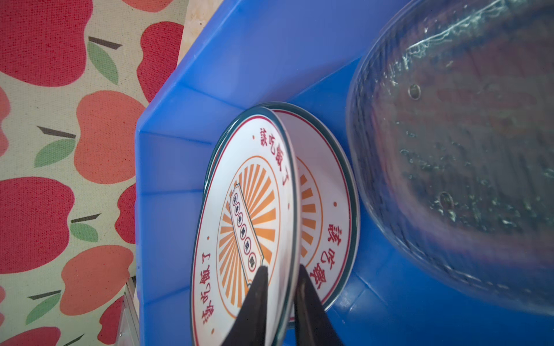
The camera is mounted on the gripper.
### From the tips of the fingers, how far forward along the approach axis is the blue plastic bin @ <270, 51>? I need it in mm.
Close to 88 mm.

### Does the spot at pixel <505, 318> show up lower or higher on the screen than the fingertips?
In the shot, the spot at pixel <505, 318> appears lower than the fingertips.

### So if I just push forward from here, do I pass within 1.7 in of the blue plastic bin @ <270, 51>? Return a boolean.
false

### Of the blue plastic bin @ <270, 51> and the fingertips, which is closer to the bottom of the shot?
The fingertips are closer to the bottom edge than the blue plastic bin @ <270, 51>.

